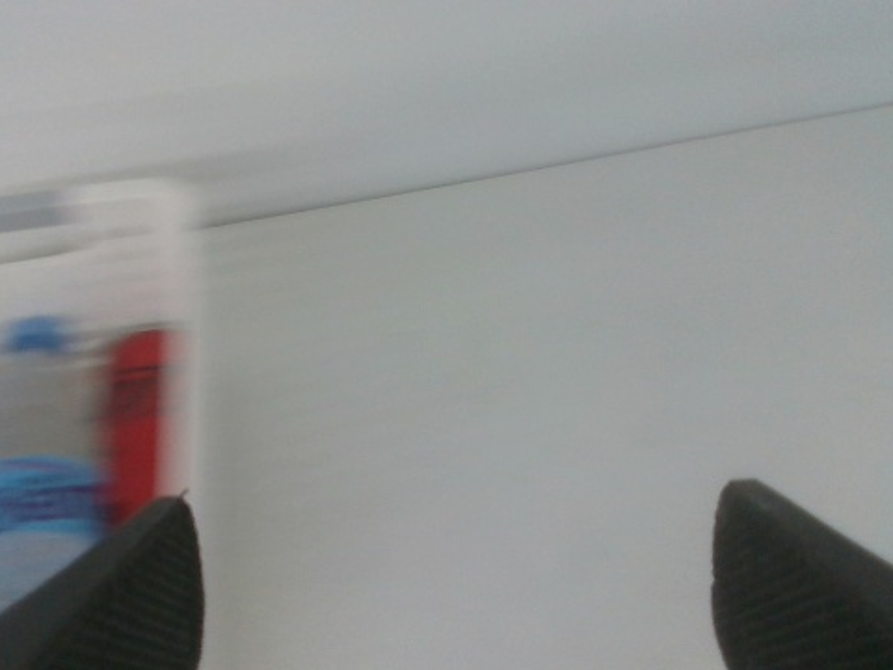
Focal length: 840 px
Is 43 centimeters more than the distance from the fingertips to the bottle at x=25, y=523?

Yes.

